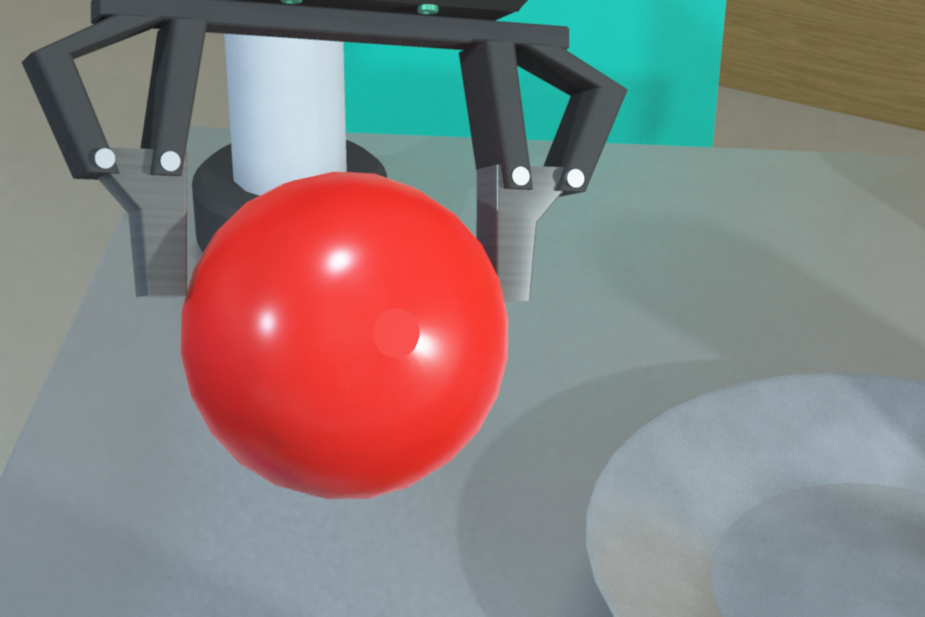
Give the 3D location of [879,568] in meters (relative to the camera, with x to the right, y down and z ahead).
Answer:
(0.150, 0.094, 0.665)

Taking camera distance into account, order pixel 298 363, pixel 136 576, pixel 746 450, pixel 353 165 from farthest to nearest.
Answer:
1. pixel 353 165
2. pixel 746 450
3. pixel 136 576
4. pixel 298 363

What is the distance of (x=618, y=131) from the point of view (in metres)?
2.105

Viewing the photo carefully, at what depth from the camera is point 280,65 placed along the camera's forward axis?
795mm

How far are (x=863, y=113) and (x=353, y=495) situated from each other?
9.075 feet

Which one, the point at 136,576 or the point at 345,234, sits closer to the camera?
the point at 345,234

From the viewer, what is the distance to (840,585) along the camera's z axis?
65.7cm

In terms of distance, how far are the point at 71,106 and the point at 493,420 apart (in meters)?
0.358

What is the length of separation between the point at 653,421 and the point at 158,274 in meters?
0.320

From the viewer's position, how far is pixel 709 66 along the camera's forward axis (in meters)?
2.054

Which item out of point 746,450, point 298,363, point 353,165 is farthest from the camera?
point 353,165

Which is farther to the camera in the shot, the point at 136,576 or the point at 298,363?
the point at 136,576

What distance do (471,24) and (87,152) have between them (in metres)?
0.102

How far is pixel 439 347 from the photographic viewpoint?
1.359 feet

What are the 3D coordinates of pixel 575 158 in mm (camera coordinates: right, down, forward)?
(28, -38, 463)

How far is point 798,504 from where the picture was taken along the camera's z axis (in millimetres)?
696

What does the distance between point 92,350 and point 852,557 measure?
0.330m

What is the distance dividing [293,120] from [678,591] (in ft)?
0.940

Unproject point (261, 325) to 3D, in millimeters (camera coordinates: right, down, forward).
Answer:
(-45, 4, 408)

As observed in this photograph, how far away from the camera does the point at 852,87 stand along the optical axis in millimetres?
3072

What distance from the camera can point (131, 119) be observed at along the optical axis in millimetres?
3055

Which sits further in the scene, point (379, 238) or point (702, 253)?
point (702, 253)

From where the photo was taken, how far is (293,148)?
2.678 feet
